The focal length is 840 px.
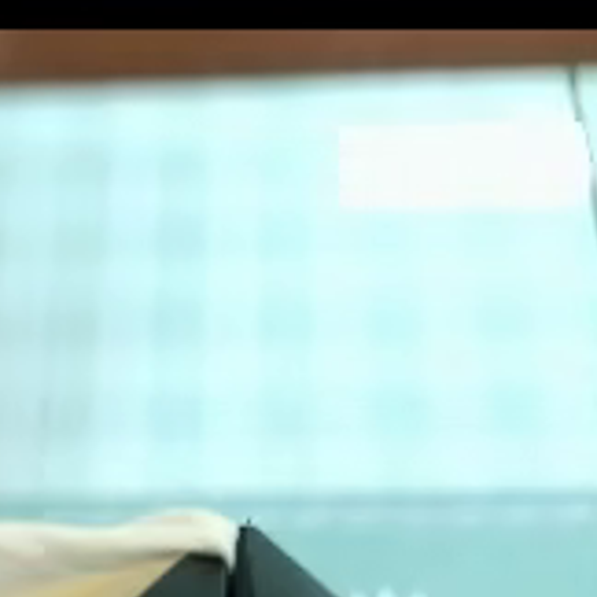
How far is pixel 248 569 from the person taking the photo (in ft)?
0.54

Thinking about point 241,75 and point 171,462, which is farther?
point 241,75

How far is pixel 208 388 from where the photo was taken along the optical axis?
59.5cm

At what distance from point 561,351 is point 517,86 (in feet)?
0.77

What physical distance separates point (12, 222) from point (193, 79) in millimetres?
194

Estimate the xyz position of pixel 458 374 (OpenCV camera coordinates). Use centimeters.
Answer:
(11.3, 5.4, 60.9)

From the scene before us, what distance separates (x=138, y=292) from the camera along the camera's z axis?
0.63 meters

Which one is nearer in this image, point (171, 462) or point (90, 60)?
point (171, 462)

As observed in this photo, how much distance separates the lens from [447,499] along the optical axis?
0.56 m

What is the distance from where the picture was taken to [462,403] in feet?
1.96

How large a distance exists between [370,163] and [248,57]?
14.3 cm

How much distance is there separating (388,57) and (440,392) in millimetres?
299

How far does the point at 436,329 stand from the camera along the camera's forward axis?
62.5 centimetres

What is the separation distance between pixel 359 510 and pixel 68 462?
0.20 meters

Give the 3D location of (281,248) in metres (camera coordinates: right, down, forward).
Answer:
(-0.013, -0.038, 0.654)

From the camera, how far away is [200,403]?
23.19 inches

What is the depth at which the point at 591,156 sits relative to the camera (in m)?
0.70

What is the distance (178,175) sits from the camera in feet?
2.24

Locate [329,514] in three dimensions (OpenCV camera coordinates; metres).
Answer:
(0.021, 0.143, 0.552)

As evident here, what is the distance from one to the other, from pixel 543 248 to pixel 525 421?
0.14 m
